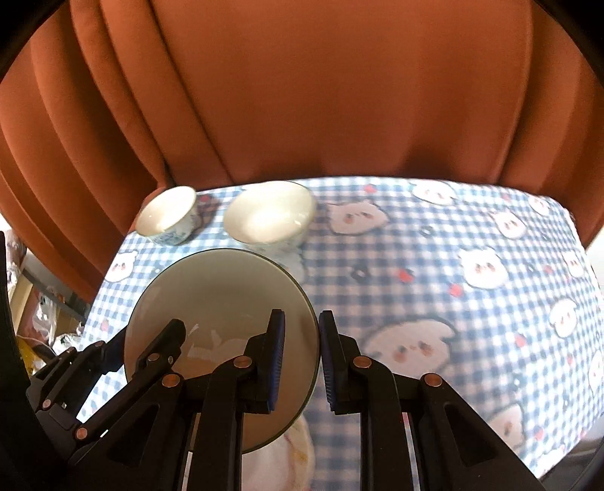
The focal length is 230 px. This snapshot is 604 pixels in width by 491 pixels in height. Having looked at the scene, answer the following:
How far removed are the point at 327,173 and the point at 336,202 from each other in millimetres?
81

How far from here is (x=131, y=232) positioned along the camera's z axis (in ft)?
1.433

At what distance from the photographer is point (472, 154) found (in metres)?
0.336

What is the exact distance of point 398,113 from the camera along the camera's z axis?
309 mm

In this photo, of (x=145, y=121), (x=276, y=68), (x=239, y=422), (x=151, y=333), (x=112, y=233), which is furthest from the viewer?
(x=112, y=233)

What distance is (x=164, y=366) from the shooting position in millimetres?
93

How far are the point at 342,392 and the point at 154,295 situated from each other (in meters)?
0.129

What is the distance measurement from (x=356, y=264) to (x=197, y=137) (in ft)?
1.156

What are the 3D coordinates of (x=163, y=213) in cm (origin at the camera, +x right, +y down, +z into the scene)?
(-26.2, -8.7, 38.5)

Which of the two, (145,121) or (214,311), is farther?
(145,121)

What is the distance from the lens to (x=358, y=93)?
0.949 ft

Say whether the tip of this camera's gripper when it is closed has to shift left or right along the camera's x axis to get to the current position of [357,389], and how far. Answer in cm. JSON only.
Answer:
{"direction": "right", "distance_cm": 1.8}

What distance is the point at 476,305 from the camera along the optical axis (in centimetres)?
25.2

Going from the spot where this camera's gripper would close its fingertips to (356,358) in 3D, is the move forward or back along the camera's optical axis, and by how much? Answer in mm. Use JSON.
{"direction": "back", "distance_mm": 51}

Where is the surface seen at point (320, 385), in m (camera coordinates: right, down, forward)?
(0.022, 0.139, 0.229)

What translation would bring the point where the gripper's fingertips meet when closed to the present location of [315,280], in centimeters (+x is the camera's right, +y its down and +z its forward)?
(1.9, -0.8, 18.2)

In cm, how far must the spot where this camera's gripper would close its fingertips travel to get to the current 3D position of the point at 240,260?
5.2

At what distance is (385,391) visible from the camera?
6.1cm

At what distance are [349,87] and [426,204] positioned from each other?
246mm

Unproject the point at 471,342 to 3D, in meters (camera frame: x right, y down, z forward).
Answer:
(0.220, 0.106, 0.225)

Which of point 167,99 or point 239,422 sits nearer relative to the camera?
point 239,422

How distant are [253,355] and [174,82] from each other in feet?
1.340

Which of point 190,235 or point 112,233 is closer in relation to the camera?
point 190,235

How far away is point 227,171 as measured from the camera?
0.439 meters

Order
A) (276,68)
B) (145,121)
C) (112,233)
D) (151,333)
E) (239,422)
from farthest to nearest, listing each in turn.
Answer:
(112,233) > (145,121) > (276,68) > (151,333) > (239,422)

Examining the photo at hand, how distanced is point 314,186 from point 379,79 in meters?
0.238

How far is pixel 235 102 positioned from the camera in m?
0.309
